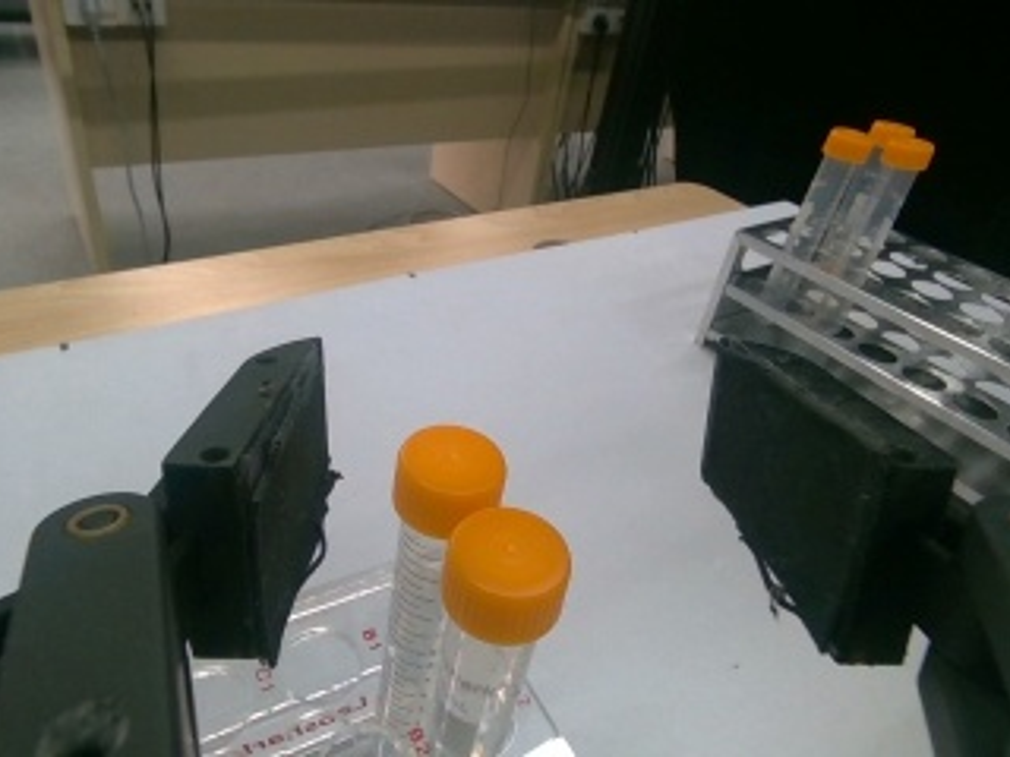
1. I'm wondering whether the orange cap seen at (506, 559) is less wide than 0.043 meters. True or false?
True
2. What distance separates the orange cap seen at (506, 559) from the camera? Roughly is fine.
Roughly 11 centimeters.
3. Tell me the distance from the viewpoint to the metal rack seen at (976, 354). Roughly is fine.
It's 29 centimeters away.
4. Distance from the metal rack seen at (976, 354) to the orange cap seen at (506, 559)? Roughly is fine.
Approximately 28 centimeters.
